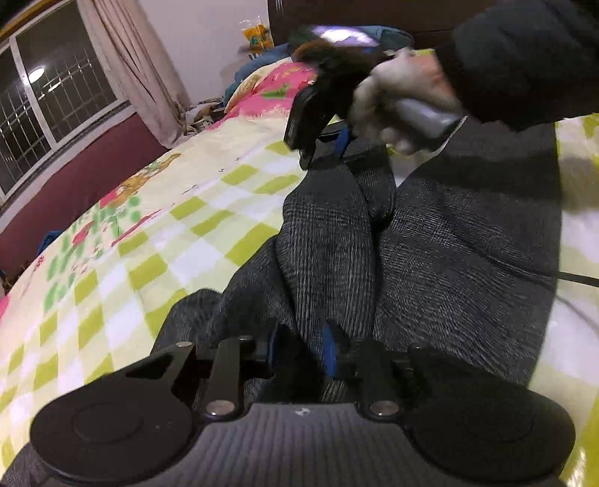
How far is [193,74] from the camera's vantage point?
5.622ft

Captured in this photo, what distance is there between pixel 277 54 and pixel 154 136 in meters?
1.158

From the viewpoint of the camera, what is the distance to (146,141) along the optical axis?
158.1 centimetres

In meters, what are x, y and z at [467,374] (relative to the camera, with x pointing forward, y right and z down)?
(0.066, 0.048, 0.033)

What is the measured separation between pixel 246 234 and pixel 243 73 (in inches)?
44.56

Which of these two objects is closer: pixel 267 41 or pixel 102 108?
pixel 267 41

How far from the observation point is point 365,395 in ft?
0.211

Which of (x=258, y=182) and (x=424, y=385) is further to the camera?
(x=258, y=182)

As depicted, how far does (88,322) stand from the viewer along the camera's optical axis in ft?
0.904

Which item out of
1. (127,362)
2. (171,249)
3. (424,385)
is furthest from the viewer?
(171,249)

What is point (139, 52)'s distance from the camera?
127.0cm

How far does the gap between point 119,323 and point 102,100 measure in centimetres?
221.7

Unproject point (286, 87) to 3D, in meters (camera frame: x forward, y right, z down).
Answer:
(0.702, -0.044, -0.501)

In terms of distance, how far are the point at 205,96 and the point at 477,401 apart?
2355 mm

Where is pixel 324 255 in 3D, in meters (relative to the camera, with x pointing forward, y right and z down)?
(0.179, 0.015, -0.003)

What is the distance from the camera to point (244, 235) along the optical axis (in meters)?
0.294

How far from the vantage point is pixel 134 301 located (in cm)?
27.1

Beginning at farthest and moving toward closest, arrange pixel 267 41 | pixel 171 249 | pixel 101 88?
pixel 101 88
pixel 267 41
pixel 171 249

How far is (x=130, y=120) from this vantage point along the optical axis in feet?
4.882

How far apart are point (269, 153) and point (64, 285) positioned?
0.479m

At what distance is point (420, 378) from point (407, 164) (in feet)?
0.931

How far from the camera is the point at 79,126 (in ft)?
4.535

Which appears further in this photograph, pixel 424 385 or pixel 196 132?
pixel 196 132
